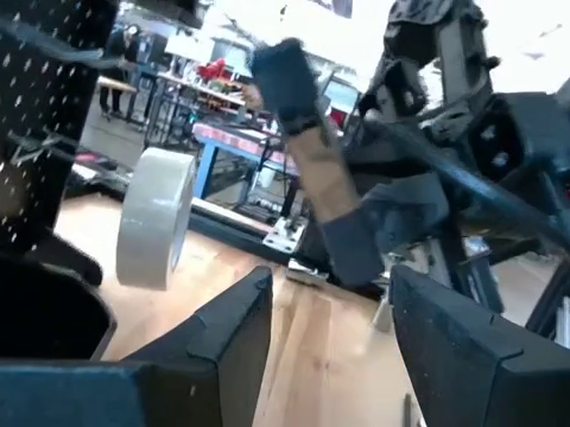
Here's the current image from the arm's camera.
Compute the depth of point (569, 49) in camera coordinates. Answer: 3.12 m.
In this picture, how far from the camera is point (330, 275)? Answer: 0.58 m.
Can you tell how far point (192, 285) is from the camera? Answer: 0.45 m.
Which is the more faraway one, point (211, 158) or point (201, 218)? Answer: Point (211, 158).
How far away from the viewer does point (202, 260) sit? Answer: 0.53 m.
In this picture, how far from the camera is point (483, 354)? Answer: 0.06 m.
